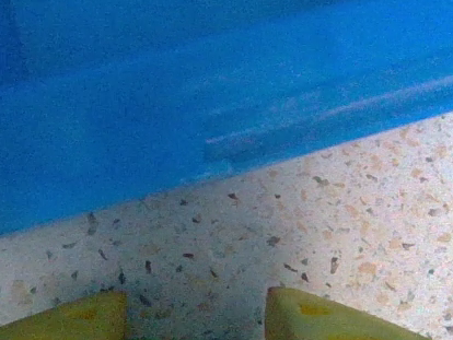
Looking at this photo, what's the depth of the point at (x=24, y=45), in inches? Answer: 3.6
Report the point-to-point distance between the worktop at (x=386, y=212) and the point at (x=333, y=203). Report lengths in inches. Answer: 0.5
How far is it from the point at (x=154, y=46) over to the point at (x=184, y=15), in inches? Answer: 0.4
